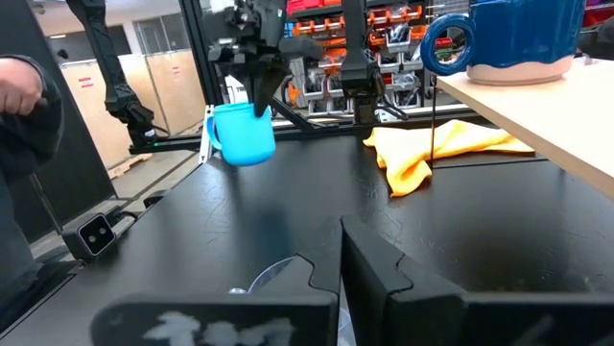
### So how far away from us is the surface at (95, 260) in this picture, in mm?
Approximately 404 mm.

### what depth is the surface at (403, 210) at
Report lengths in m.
Approximately 0.417 m.

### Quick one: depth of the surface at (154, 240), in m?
Approximately 0.430 m.

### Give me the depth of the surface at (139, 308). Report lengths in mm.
Approximately 34 mm.

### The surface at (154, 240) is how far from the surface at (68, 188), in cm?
Approximately 232.8 cm.

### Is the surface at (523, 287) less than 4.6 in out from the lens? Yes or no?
No.

